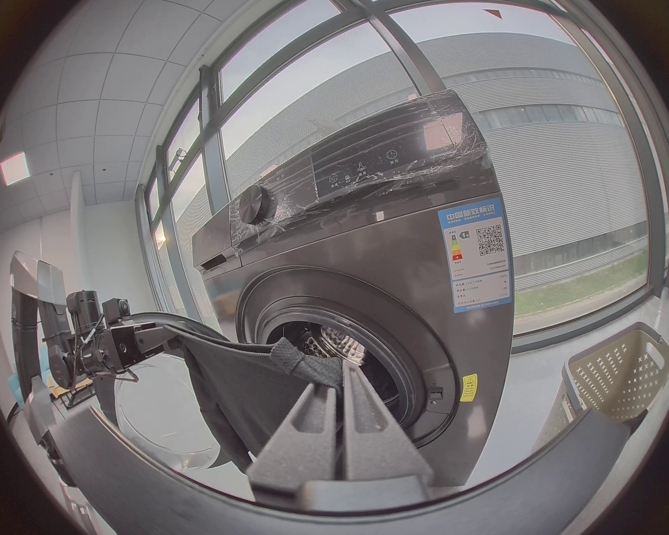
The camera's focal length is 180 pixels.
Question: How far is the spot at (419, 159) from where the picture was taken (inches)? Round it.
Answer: 6 inches.

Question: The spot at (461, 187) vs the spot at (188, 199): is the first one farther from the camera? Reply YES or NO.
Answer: NO.

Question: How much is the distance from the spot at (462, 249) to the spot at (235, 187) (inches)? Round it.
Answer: 61 inches.

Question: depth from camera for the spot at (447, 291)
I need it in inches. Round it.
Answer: 7 inches.

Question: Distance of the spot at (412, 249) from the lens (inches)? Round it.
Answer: 7 inches.

